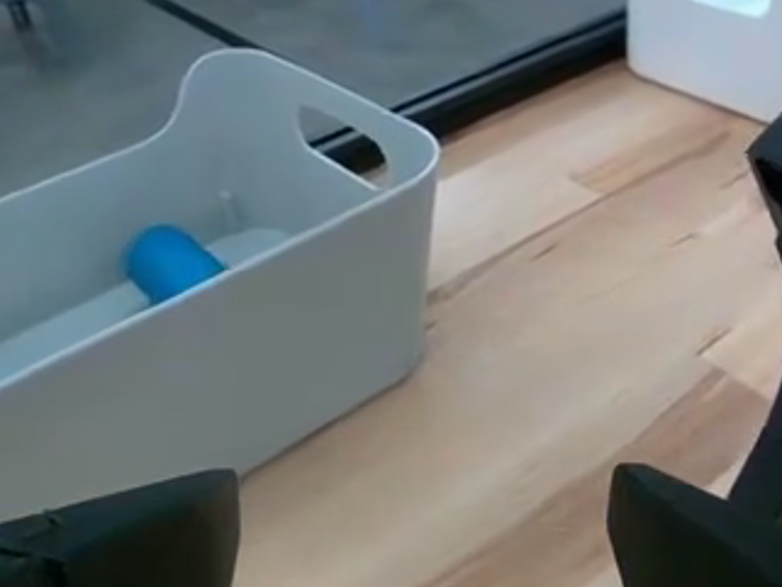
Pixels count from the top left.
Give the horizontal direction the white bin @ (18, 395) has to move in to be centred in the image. right
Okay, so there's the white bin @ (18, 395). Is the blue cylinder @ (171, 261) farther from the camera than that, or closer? farther
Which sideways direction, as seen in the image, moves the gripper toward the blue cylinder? left
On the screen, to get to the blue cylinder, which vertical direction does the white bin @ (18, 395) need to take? up
